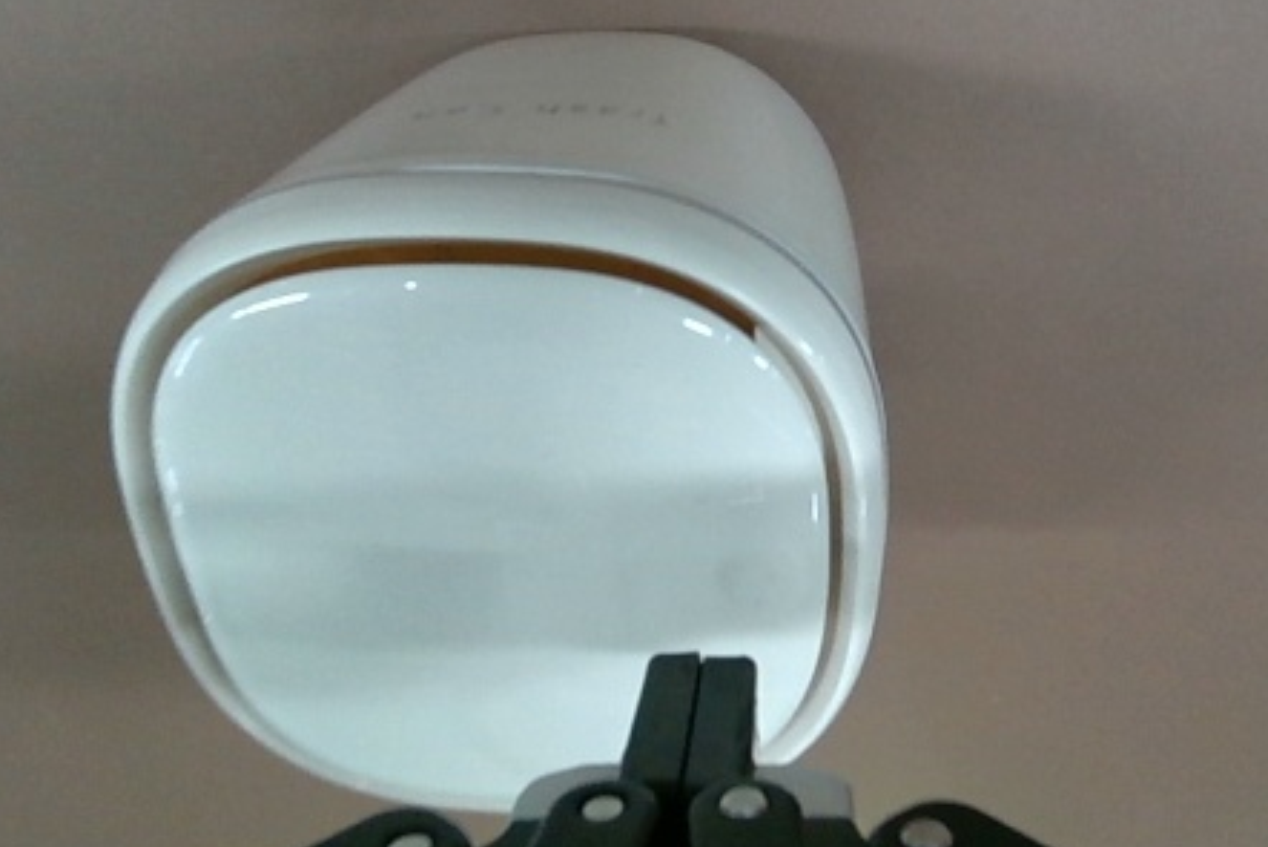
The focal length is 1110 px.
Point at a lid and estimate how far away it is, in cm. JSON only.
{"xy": [466, 489], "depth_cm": 18.3}
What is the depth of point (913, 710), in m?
0.39
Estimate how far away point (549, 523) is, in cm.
18.6
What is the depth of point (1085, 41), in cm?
28.1
